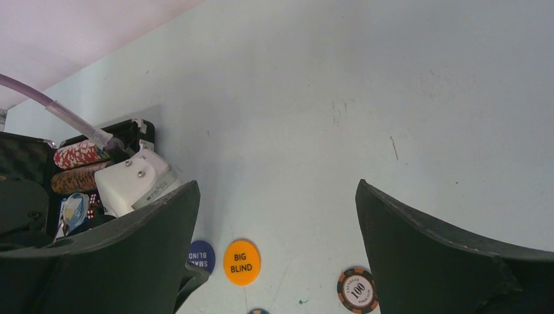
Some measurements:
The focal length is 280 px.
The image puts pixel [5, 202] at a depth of 0.153 meters.
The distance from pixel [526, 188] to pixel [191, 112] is 0.390 meters.
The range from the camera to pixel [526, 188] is 0.226 meters.
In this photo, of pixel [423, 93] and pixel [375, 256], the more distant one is pixel [423, 93].
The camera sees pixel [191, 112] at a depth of 0.414 meters.
